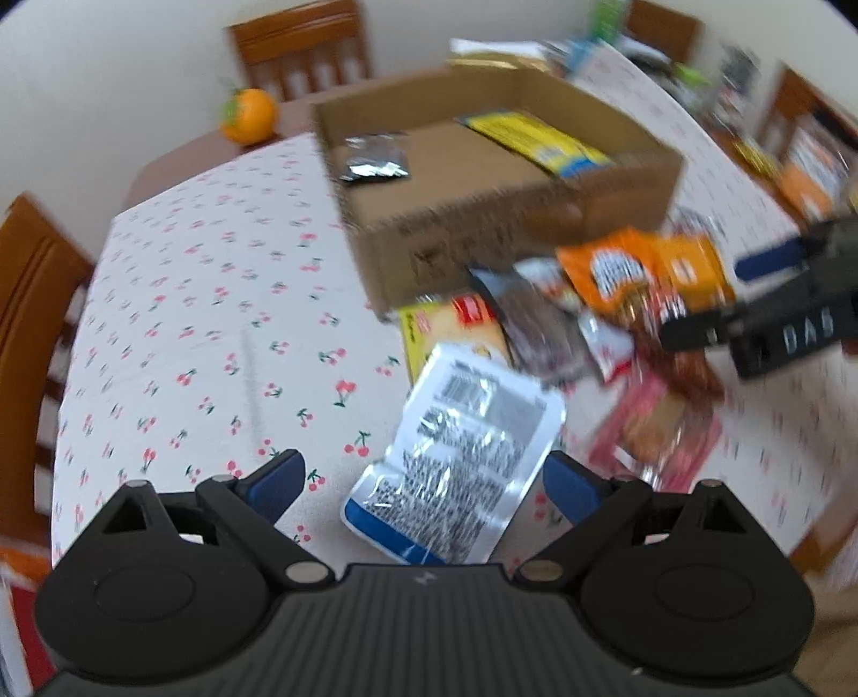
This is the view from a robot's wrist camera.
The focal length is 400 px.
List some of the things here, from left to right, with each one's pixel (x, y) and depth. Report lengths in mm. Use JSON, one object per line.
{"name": "orange fruit", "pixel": [250, 117], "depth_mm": 401}
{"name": "wooden chair", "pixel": [273, 46], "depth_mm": 805}
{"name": "silver packet", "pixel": [377, 157], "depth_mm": 324}
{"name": "cardboard box", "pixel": [466, 198], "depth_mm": 199}
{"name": "yellow snack packet", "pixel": [466, 319], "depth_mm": 230}
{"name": "white snack packet", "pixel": [474, 433], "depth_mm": 193}
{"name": "gray plastic packet", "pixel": [547, 343], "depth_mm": 213}
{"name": "white snack packet", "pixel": [547, 274], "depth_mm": 239}
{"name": "yellow blue packet", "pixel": [560, 154], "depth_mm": 298}
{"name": "orange snack bag", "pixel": [602, 272], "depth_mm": 235}
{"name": "white snack packet", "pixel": [612, 348], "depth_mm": 214}
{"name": "pink snack packet", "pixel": [653, 434], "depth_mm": 179}
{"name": "orange snack bag", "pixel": [692, 265], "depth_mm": 229}

